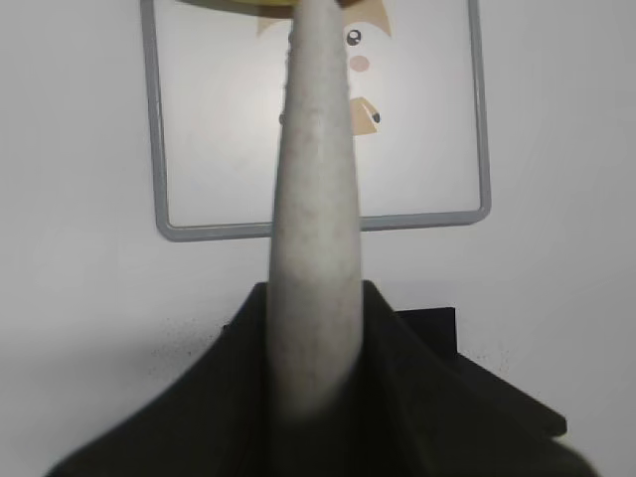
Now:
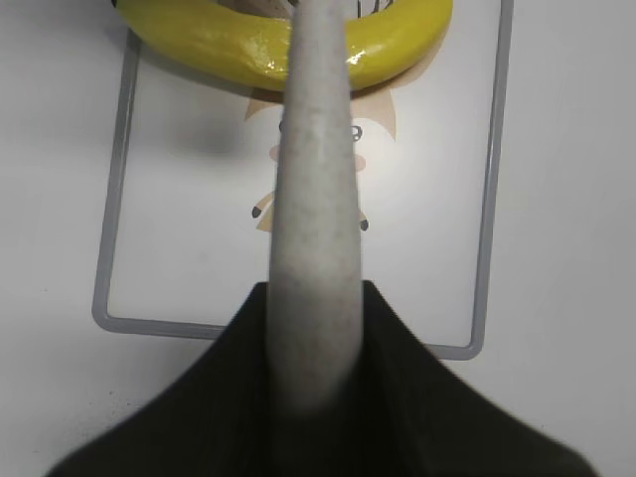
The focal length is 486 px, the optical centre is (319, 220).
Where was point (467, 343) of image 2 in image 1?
[477, 208]
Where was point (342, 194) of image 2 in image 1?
moved
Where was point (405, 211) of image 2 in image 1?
[409, 99]
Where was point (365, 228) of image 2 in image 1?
[378, 120]
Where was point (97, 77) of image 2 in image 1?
[119, 16]
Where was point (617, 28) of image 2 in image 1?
out of view
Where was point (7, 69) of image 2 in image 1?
[35, 19]
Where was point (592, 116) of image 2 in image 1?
out of view
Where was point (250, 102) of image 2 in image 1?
[260, 21]
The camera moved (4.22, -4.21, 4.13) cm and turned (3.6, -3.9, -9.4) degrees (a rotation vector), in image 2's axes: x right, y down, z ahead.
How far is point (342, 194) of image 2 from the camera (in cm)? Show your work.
Same point in image 1: it moved, so can't triangulate
Depth ≈ 9.2 cm
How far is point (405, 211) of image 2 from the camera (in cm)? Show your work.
Same point in image 1: (409, 99)
Lens distortion: small
With the camera's turn undone = (409, 99) rotated by (-3.6, 3.9, 9.4) degrees = (458, 148)
Shift in y = 148 − 211 = -63 px
Pixels from centre = 148 − 220 = -72 px
Depth = (focal length × move down − pixels from centre × move ahead) ÷ shift = (486 × (-4.21) − (-72) × 4.13) ÷ (-63) = (-2046.06 − (-297.36)) ÷ (-63) = -1748.7 ÷ (-63) = 27.8 cm
